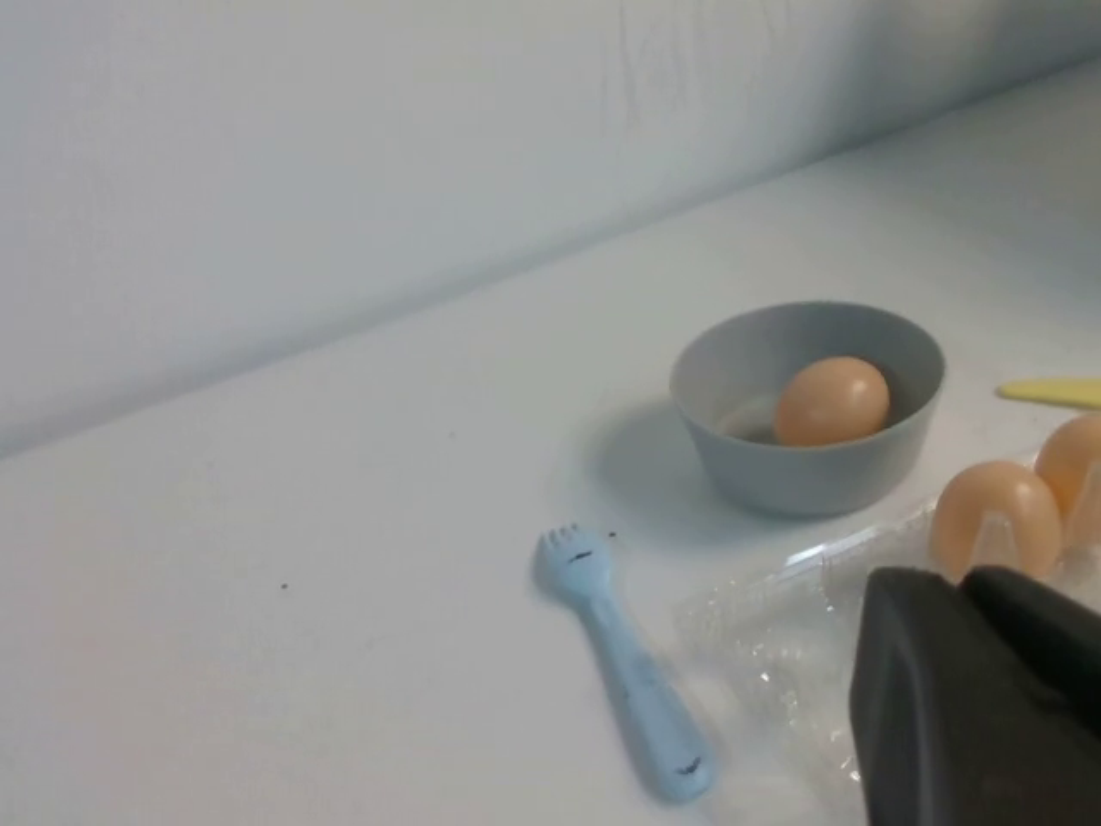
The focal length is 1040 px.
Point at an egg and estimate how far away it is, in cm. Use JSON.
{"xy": [835, 403], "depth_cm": 46.8}
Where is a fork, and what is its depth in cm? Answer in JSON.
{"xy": [575, 558], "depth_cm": 47.8}
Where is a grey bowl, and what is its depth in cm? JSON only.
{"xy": [731, 374], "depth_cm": 54.8}
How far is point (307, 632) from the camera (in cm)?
48.6
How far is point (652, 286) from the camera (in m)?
0.70
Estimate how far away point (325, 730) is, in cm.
43.4
